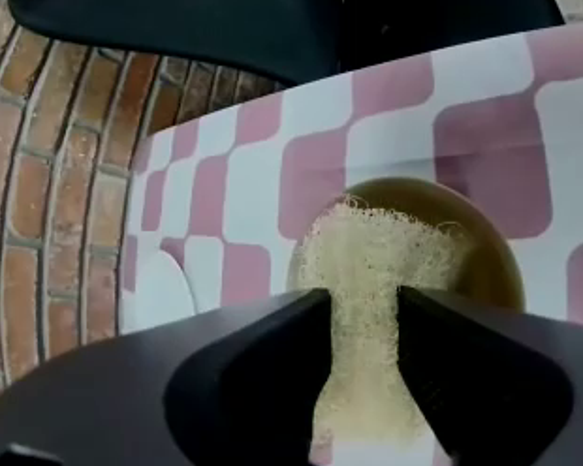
### Who's farther from the camera here, point <284, 141> or point <337, 361>?
Point <284, 141>.

### Point <115, 207> is how far from the camera?
45.5 cm.

### What's the z-distance of point <362, 111> from the camera?
19.5 cm.

### If you measured from the camera, would point <320, 128> or point <491, 190> be closer?
Point <491, 190>.

### Camera distance of point <277, 14>?
39.3 cm.

### Give the 3D distance separating point <320, 128> and point <362, 111>.
3.9 cm.

### Compute the norm of the vector from point <277, 14> to point <337, 361>.
50.1 cm.

### If you measured straight from point <491, 190> to point <284, 141> with a ruler, what would you get?
17.4 cm.

